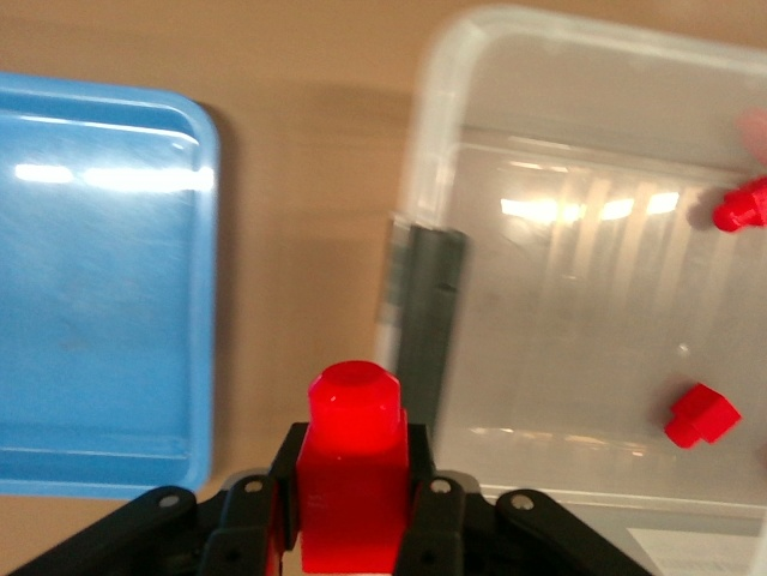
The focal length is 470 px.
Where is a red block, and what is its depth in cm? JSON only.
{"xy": [704, 414], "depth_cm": 40.7}
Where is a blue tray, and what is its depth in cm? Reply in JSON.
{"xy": [110, 167], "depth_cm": 36.4}
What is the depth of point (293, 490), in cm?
12.8
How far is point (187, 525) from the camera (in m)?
0.107
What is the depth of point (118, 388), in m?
0.399
